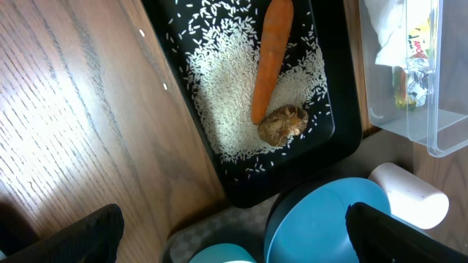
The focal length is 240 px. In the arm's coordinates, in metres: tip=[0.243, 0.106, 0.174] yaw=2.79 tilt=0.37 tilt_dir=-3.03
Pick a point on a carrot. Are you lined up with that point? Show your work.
Carrot: pixel (280, 12)
Spot straight below the gripper: (180, 116)
Gap right in the image ≈ 0.099 m
Gap up in the image ≈ 0.107 m
Image right, in the arm's axes = (cos(yaw), sin(yaw)) = (cos(2.79), sin(2.79)) = (-0.939, 0.344)
Image up, in the arm's axes = (-sin(yaw), cos(yaw)) = (-0.344, -0.939)
Move = gap right * image right + gap up * image up = 0.099 * (-0.939, 0.344) + 0.107 * (-0.344, -0.939) = (-0.130, -0.066) m
Goal = tip + move = (0.243, 0.106) + (-0.130, -0.066) = (0.113, 0.040) m
Length of the move = sqrt((-0.130)^2 + (-0.066)^2) = 0.146 m
Lined up (within 0.02 m)? 0.146 >= 0.02, so no
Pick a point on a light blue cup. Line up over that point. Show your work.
Light blue cup: pixel (213, 252)
Spot straight below the gripper: (180, 116)
Gap right in the image ≈ 0.028 m
Gap up in the image ≈ -0.174 m
Image right, in the arm's axes = (cos(yaw), sin(yaw)) = (cos(2.79), sin(2.79)) = (-0.939, 0.344)
Image up, in the arm's axes = (-sin(yaw), cos(yaw)) = (-0.344, -0.939)
Move = gap right * image right + gap up * image up = 0.028 * (-0.939, 0.344) + (-0.174) * (-0.344, -0.939) = (0.034, 0.173) m
Goal = tip + move = (0.243, 0.106) + (0.034, 0.173) = (0.277, 0.279) m
Length of the move = sqrt(0.034^2 + 0.173^2) = 0.176 m
Lined up before moving (within 0.02 m)? 0.176 >= 0.02, so no
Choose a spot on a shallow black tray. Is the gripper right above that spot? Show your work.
Shallow black tray: pixel (324, 148)
Spot straight below the gripper: (180, 116)
Gap right in the image ≈ 0.190 m
Gap up in the image ≈ -0.055 m
Image right, in the arm's axes = (cos(yaw), sin(yaw)) = (cos(2.79), sin(2.79)) = (-0.939, 0.344)
Image up, in the arm's axes = (-sin(yaw), cos(yaw)) = (-0.344, -0.939)
Move = gap right * image right + gap up * image up = 0.190 * (-0.939, 0.344) + (-0.055) * (-0.344, -0.939) = (-0.159, 0.117) m
Goal = tip + move = (0.243, 0.106) + (-0.159, 0.117) = (0.084, 0.223) m
Length of the move = sqrt((-0.159)^2 + 0.117^2) = 0.197 m
Lined up (within 0.02 m)? 0.197 >= 0.02, so no
